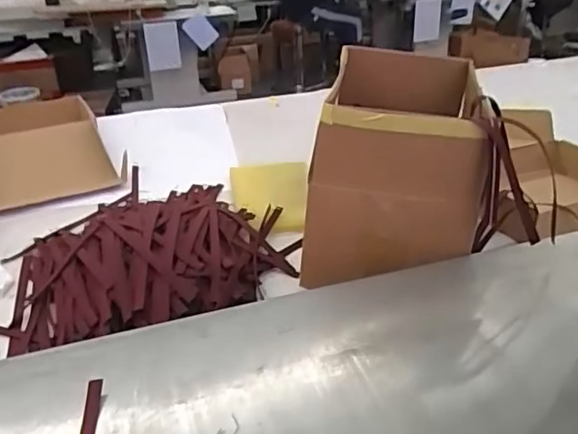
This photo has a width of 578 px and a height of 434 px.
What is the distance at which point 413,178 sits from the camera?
816mm

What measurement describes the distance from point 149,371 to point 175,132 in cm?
127.5

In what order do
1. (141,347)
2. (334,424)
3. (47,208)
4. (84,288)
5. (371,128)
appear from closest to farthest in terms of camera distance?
(334,424) < (141,347) < (371,128) < (84,288) < (47,208)

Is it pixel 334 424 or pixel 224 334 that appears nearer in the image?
pixel 334 424

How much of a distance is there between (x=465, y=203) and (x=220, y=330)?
0.390 m

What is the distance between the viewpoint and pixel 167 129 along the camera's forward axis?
1824 mm

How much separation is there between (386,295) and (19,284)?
2.190 feet

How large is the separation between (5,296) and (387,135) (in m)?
0.698

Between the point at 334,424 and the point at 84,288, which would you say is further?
the point at 84,288

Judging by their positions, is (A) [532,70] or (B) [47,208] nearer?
(B) [47,208]

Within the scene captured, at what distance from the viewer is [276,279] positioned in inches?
39.71

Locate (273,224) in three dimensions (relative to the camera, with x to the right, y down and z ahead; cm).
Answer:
(-3.1, 1.5, 114.2)

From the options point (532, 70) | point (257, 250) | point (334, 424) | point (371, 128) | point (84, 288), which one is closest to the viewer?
point (334, 424)

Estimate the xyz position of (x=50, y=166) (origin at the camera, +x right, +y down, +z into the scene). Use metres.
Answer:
(-0.646, -0.136, 1.529)

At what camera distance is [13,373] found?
674 millimetres

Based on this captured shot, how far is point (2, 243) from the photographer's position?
114.6 centimetres

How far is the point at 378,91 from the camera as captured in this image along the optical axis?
3.806ft

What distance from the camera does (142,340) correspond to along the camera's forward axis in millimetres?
710

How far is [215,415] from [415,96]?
0.791 m

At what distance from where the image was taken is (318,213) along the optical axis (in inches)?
35.56

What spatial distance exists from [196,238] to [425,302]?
44.7 cm

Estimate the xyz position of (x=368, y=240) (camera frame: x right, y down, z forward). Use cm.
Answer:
(12.8, 3.8, 92.1)

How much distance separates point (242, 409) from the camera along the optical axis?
0.615 m
